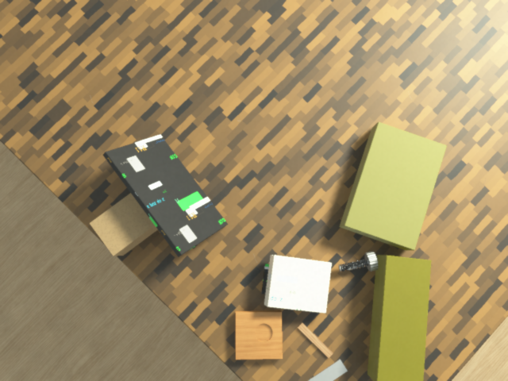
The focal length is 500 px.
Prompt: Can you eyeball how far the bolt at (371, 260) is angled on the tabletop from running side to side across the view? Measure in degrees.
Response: 12

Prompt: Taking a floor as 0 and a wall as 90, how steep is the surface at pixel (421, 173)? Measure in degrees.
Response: 0

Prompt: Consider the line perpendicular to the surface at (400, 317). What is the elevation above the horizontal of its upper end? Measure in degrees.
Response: 90

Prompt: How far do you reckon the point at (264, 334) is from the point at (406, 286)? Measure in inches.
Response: 8.7

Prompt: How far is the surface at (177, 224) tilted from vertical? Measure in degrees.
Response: 39

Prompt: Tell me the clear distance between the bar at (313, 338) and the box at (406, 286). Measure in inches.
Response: 2.2

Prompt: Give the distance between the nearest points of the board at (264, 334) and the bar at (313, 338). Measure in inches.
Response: 1.0

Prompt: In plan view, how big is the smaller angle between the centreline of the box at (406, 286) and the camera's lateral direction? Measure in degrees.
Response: 84

